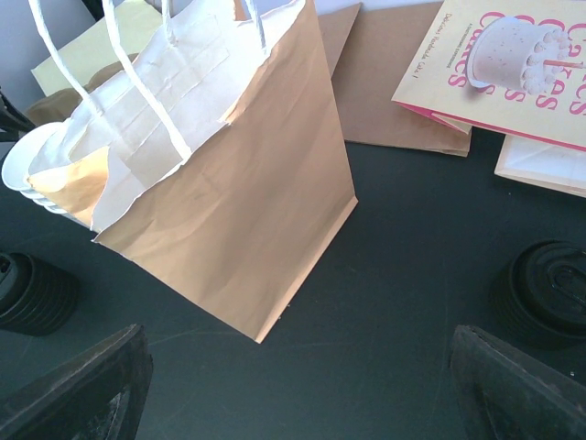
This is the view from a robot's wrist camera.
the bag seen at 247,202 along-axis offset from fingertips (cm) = 17
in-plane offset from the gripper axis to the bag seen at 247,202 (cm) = 4 to the left; 3 down
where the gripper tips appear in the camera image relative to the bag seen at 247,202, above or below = below
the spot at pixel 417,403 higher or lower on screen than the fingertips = lower
